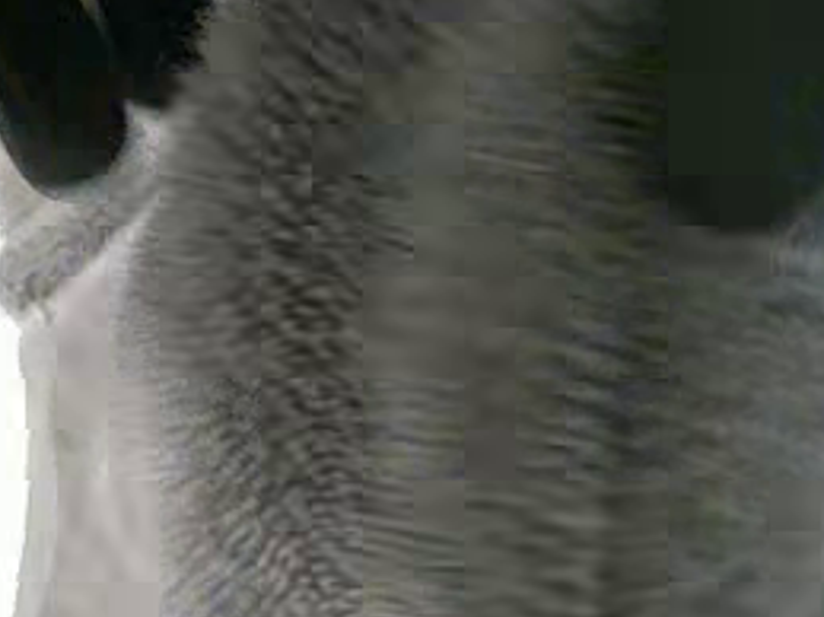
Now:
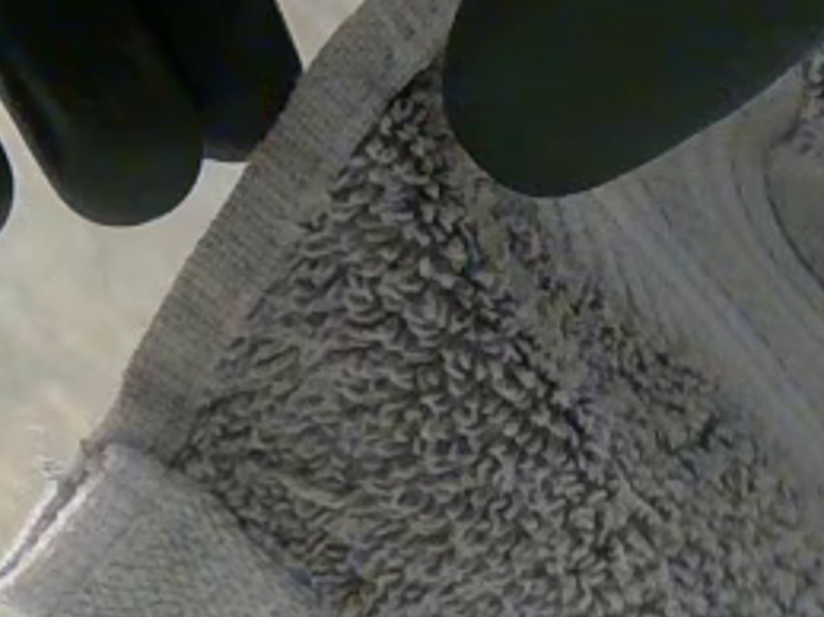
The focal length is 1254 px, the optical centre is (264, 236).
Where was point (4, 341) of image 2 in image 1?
out of view
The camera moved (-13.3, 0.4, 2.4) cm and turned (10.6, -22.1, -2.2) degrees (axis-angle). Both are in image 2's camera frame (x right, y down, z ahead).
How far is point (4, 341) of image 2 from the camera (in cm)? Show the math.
Match in image 1: out of view, so can't triangulate
Estimated depth: about 67.1 cm
